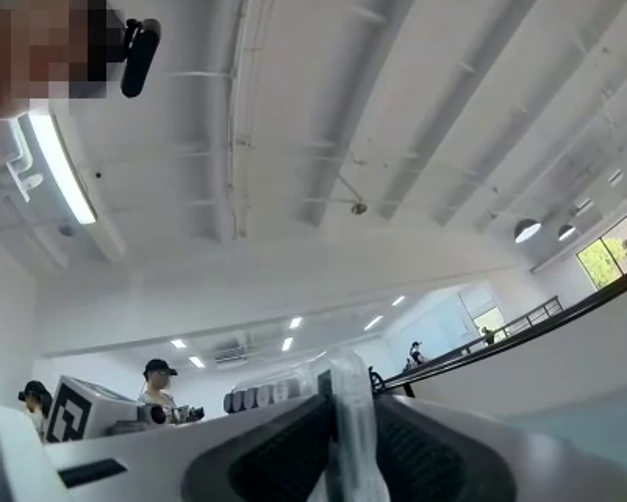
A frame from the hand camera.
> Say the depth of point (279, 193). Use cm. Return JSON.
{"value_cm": 321.6}
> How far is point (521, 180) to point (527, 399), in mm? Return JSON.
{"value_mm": 5607}
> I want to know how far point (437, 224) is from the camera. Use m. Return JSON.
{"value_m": 4.765}
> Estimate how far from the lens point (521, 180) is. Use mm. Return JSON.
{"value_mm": 3943}
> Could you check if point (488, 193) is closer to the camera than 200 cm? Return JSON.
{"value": false}
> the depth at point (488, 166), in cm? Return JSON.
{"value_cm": 358.8}
